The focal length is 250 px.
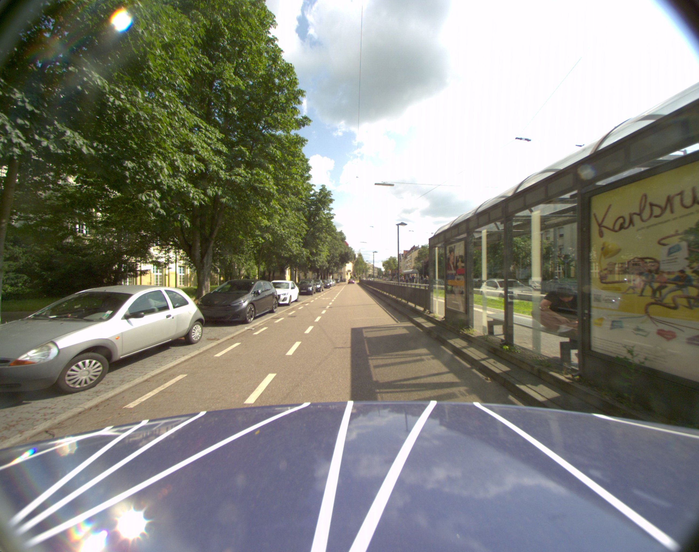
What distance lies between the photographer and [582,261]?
2.74m

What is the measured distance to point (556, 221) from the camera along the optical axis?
4.93 meters

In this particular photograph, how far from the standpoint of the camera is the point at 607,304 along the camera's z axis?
8.19 ft

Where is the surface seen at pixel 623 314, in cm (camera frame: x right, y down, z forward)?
(260, 34, 234)

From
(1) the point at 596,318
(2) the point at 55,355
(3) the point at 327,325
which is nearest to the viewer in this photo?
(1) the point at 596,318

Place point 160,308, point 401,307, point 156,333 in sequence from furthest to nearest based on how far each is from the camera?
point 401,307
point 160,308
point 156,333

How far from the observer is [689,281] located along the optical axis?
1.89m

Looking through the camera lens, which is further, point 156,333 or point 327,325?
point 327,325

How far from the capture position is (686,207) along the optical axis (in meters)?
1.90

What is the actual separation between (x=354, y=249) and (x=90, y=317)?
5531cm

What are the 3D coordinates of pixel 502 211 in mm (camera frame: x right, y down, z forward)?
(2605, -1160, 4220)

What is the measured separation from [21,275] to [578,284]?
2672 centimetres

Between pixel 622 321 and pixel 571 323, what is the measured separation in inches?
45.9

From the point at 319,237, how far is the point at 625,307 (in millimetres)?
26600

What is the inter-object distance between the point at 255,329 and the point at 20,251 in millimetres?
19774

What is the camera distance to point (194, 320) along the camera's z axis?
5.85 meters

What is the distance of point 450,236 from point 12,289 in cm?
2421

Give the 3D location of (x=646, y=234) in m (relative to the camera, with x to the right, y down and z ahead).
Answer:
(2.60, -0.39, 2.16)

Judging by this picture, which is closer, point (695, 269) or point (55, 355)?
point (695, 269)

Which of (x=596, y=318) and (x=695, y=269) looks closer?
(x=695, y=269)

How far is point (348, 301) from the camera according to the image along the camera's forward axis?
16.8 m

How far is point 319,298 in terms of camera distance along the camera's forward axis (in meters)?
20.3

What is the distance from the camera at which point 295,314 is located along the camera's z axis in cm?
1181
